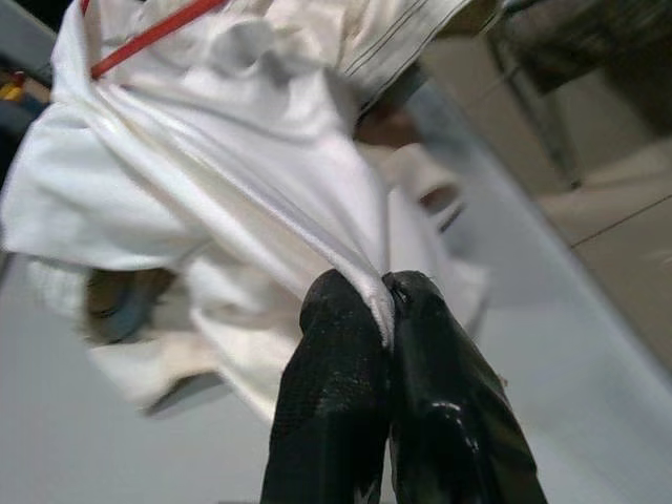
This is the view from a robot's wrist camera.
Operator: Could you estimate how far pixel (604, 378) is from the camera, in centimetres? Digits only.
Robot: 13.5
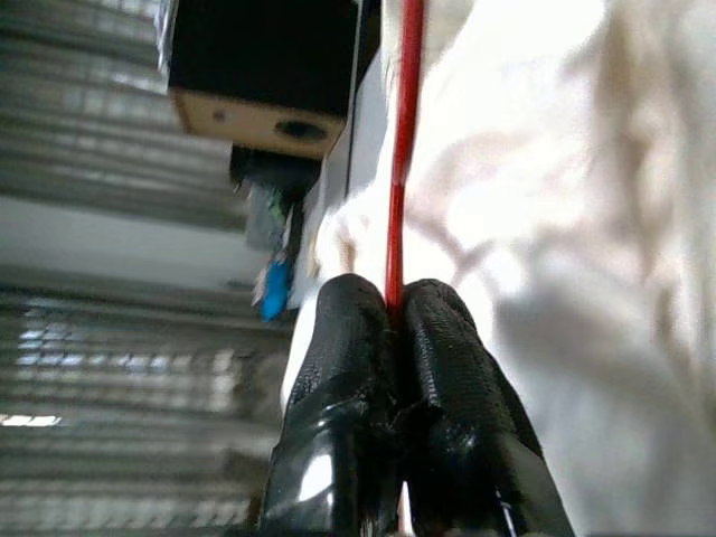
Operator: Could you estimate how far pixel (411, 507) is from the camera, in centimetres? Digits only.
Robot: 6.4
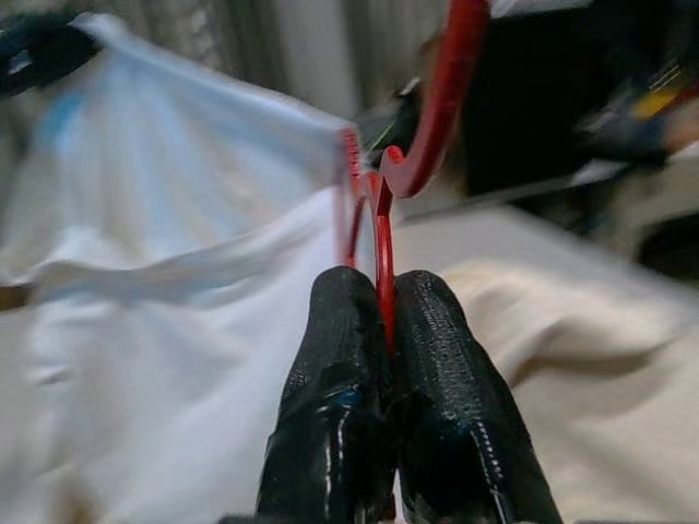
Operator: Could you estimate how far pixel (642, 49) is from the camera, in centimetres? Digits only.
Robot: 95.5
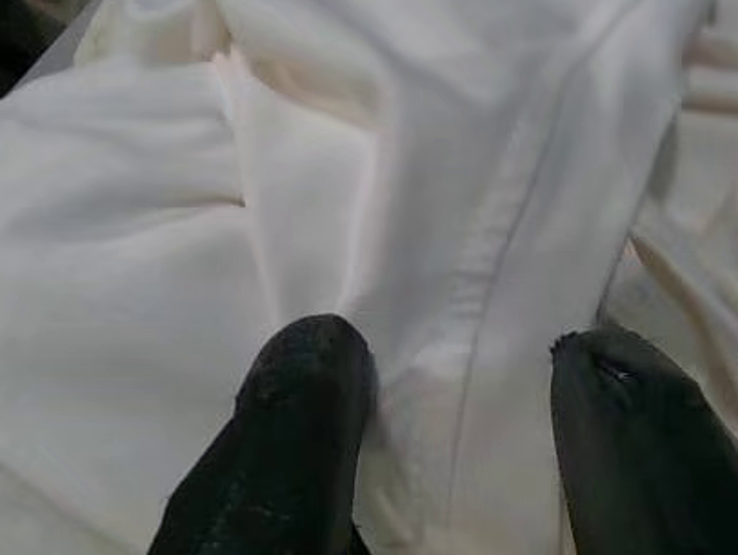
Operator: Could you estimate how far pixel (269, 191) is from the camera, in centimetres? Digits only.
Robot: 13.1
